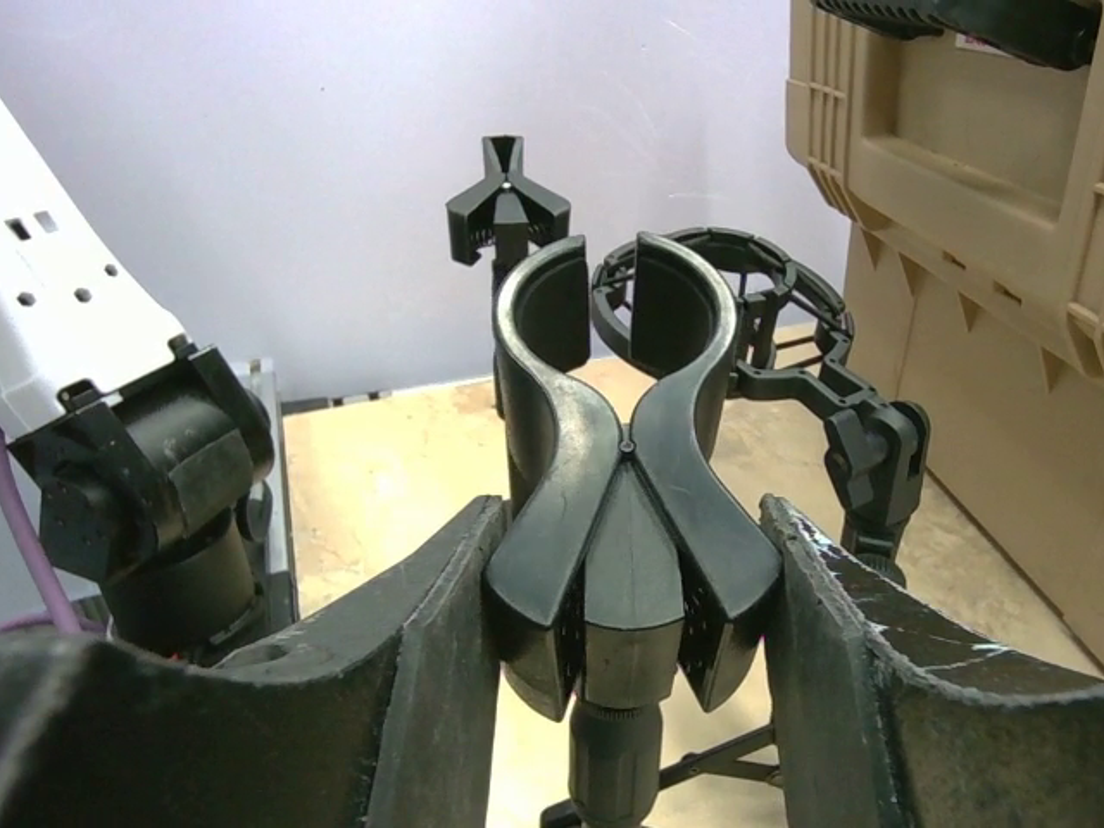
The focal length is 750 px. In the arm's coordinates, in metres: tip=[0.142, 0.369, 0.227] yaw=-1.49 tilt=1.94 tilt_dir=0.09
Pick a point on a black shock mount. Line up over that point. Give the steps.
Black shock mount: pixel (725, 326)
Going straight down, the gripper lands at: (632, 557)
Offset right in the picture ≈ 0.017 m
Offset up in the picture ≈ 0.018 m
Picture right, in the arm's axes = (cos(yaw), sin(yaw)) = (cos(-1.49), sin(-1.49)) = (0.081, -0.997)
Picture up, in the arm's axes = (-sin(yaw), cos(yaw)) = (0.997, 0.081)
Move = offset right × picture right + offset up × picture up = 0.017 × (0.081, -0.997) + 0.018 × (0.997, 0.081) = (0.019, -0.015) m
Goal = tip + move = (0.142, 0.369) + (0.019, -0.015) = (0.161, 0.354) m
Distance to move = √(0.019² + (-0.015)²) = 0.024 m
Already lined up (within 0.02 m)? 0.024 ≥ 0.02, so no
